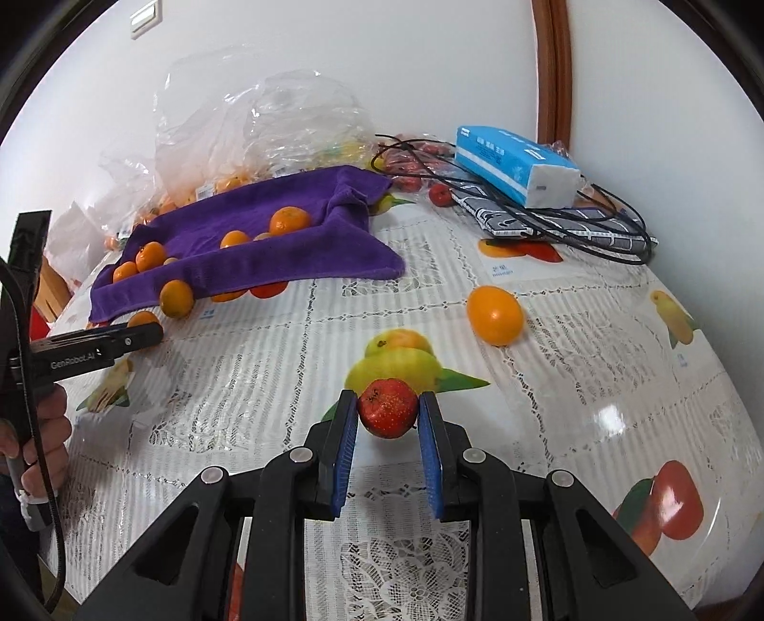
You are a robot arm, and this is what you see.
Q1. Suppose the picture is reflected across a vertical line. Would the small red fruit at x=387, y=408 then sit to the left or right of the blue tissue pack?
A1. right

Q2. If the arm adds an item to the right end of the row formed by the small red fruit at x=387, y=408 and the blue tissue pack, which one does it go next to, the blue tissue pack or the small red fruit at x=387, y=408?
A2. the blue tissue pack

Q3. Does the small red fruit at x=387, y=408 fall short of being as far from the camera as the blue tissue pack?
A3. yes

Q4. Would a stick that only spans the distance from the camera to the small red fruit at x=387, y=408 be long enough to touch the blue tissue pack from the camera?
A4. no

